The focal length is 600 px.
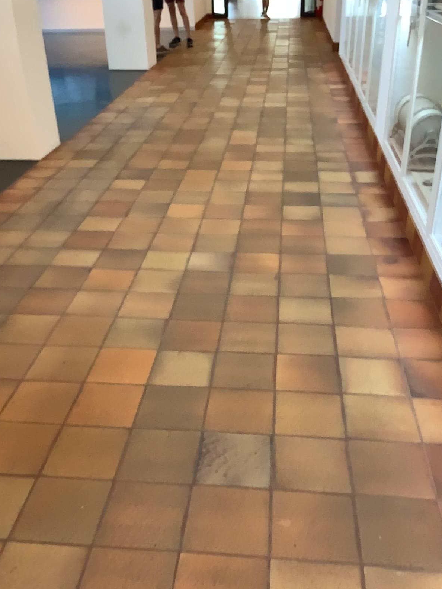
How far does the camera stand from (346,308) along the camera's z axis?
2.84 metres

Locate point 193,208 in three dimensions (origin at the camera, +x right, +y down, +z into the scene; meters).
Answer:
(-0.18, -0.58, 4.02)

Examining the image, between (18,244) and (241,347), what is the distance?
1.73 meters

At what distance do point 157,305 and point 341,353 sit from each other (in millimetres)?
918

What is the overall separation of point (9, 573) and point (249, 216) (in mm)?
2690

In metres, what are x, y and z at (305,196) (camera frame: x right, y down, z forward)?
(0.59, -0.68, 4.16)

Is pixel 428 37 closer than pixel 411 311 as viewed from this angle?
No

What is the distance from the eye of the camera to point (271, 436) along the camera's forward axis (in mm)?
2073

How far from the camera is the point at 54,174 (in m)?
4.77

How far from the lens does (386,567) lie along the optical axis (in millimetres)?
1618

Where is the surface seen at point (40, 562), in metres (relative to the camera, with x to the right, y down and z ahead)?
(-0.50, 0.75, 1.65)

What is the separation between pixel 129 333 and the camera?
105 inches

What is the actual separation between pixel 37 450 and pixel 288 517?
0.88 meters

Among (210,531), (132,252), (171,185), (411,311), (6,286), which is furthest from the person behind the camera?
(171,185)

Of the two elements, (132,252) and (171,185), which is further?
(171,185)

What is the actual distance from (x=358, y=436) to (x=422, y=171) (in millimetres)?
2232

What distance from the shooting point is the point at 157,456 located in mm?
2003

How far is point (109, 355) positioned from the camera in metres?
2.52

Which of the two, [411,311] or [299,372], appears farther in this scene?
[411,311]

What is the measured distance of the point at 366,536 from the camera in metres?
1.70

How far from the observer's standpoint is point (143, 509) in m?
1.80

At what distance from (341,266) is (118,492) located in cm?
184

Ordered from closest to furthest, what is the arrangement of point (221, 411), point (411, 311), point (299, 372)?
point (221, 411), point (299, 372), point (411, 311)
